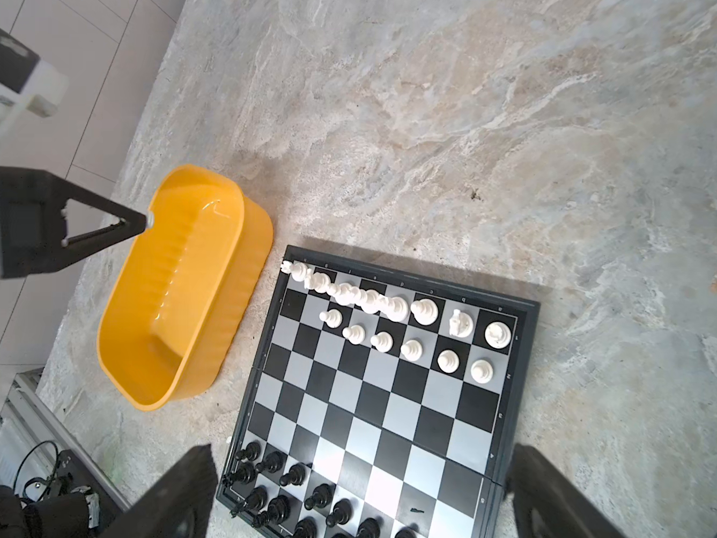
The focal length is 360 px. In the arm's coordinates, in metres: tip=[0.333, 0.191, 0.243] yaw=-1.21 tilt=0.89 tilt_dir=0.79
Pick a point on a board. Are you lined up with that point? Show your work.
Board: pixel (397, 431)
Going straight down, the gripper lands at: (481, 413)
Offset right in the image ~ -0.067 m
Offset up in the image ~ -0.014 m
Image right, in the arm's axes = (cos(yaw), sin(yaw)) = (cos(-1.21), sin(-1.21)) = (0.353, -0.936)
Image up, in the arm's axes = (-sin(yaw), cos(yaw)) = (0.936, 0.353)
Move = offset right * image right + offset up * image up = -0.067 * (0.353, -0.936) + (-0.014) * (0.936, 0.353) = (-0.037, 0.058) m
Target = tip + move = (0.333, 0.191) + (-0.037, 0.058) = (0.296, 0.249) m
Distance to move = sqrt((-0.037)**2 + 0.058**2) = 0.069 m
Lined up (within 0.02 m)? 0.069 >= 0.02, so no
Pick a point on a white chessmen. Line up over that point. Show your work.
White chessmen: pixel (422, 308)
Going straight down, the gripper lands at: (481, 413)
Offset right in the image ~ -0.032 m
Offset up in the image ~ 0.072 m
Image right, in the arm's axes = (cos(yaw), sin(yaw)) = (cos(-1.21), sin(-1.21)) = (0.353, -0.936)
Image up, in the arm's axes = (-sin(yaw), cos(yaw)) = (0.936, 0.353)
Move = offset right * image right + offset up * image up = -0.032 * (0.353, -0.936) + 0.072 * (0.936, 0.353) = (0.056, 0.055) m
Target = tip + move = (0.333, 0.191) + (0.056, 0.055) = (0.389, 0.246) m
Distance to move = sqrt(0.056**2 + 0.055**2) = 0.078 m
Already lined up (within 0.02 m)? 0.078 >= 0.02, so no
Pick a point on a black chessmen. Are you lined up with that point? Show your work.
Black chessmen: pixel (340, 514)
Going straight down, the gripper lands at: (481, 413)
Offset right in the image ~ -0.120 m
Offset up in the image ~ -0.075 m
Image right, in the arm's axes = (cos(yaw), sin(yaw)) = (cos(-1.21), sin(-1.21)) = (0.353, -0.936)
Image up, in the arm's axes = (-sin(yaw), cos(yaw)) = (0.936, 0.353)
Move = offset right * image right + offset up * image up = -0.120 * (0.353, -0.936) + (-0.075) * (0.936, 0.353) = (-0.113, 0.086) m
Target = tip + move = (0.333, 0.191) + (-0.113, 0.086) = (0.220, 0.277) m
Distance to move = sqrt((-0.113)**2 + 0.086**2) = 0.142 m
Lined up (within 0.02 m)? 0.142 >= 0.02, so no
